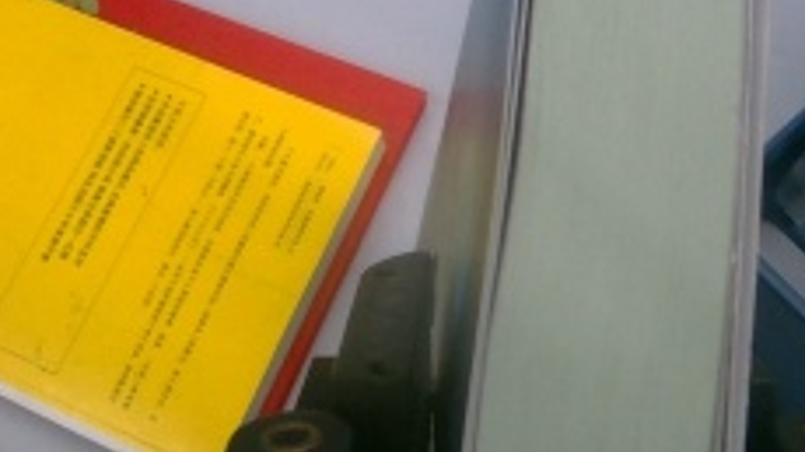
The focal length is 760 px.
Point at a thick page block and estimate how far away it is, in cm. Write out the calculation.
Position in the image: (600, 278)
Edges: (504, 254), (752, 270)
Apparent size = √((752 − 504)² + (270 − 254)²) = 249 px
True size ≈ 2.1 cm
Distance = focal length × true size / apparent size = 760 × 2.1 / 249 = 6.4 cm
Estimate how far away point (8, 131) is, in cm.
29.6
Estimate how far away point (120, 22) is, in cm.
32.3
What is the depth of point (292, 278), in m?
0.277
